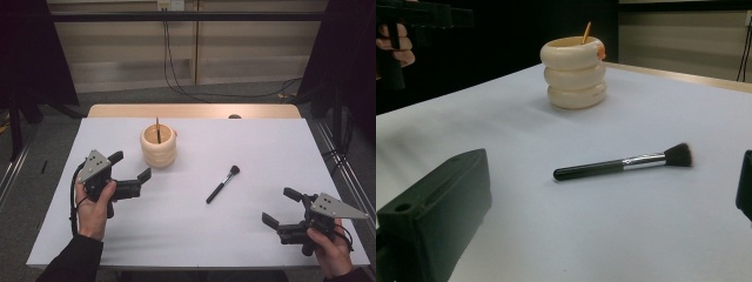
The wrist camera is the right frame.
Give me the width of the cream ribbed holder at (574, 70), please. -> 95mm
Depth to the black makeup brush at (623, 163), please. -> 269mm
